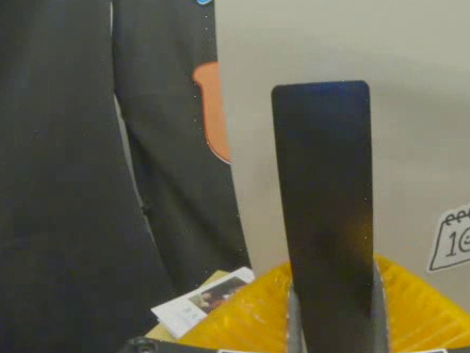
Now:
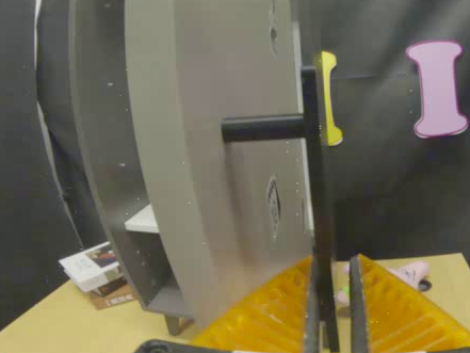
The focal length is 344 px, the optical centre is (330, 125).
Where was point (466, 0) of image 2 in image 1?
out of view
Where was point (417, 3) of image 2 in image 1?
out of view
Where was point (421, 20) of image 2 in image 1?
out of view
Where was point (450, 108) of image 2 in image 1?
out of view
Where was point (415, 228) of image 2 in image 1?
out of view
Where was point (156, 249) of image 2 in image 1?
hidden
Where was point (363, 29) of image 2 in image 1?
out of view
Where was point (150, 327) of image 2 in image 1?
out of view
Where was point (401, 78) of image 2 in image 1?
out of view
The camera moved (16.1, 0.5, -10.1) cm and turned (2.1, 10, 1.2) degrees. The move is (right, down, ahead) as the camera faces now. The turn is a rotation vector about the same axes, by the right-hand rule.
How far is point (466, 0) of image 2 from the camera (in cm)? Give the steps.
In image 1: out of view, so can't triangulate
Estimated depth ~ 88.9 cm
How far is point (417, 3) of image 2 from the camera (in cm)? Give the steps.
In image 1: out of view, so can't triangulate
Estimated depth ~ 90.3 cm
